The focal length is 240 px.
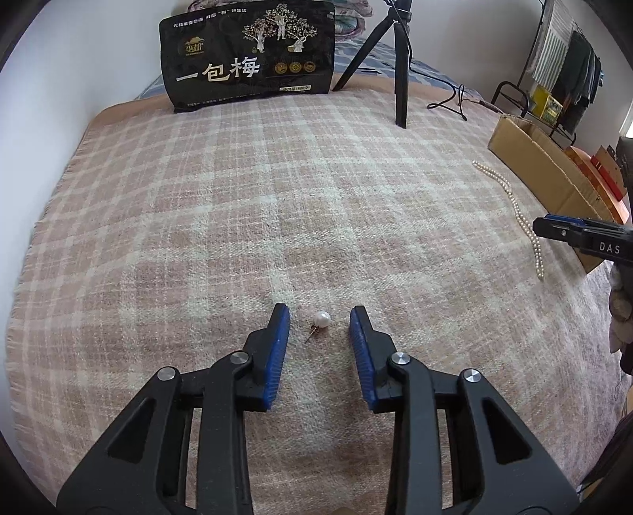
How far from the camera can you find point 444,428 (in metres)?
0.093

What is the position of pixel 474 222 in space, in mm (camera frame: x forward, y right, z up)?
(185, 141, 24)

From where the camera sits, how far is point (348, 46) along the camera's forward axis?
0.712 m

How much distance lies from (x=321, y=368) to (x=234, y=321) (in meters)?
0.052

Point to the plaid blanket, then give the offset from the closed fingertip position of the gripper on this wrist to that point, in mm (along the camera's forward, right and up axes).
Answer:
[237, 206], offset (38, -58, 66)

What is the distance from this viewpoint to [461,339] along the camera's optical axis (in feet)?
0.419

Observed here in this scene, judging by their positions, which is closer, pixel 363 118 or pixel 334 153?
pixel 334 153

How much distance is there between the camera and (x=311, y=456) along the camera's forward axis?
0.288 feet

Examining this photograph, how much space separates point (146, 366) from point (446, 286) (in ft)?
0.636

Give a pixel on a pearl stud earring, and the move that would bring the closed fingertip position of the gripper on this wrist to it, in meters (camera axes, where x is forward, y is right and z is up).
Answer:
[321,319], offset (-0.003, 0.003, -0.002)

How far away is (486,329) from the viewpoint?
0.132 m

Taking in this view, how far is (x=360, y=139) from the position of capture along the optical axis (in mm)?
238

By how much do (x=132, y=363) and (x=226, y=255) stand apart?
0.092 metres

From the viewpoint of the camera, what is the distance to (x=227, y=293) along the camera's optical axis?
131 millimetres

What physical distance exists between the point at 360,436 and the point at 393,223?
0.142 metres

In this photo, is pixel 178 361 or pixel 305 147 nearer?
pixel 178 361

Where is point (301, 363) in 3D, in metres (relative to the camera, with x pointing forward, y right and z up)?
(0.115, -0.008, -0.058)

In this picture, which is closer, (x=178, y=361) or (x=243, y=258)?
(x=178, y=361)

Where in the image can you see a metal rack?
(525,103)

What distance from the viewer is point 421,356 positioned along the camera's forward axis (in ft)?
0.398
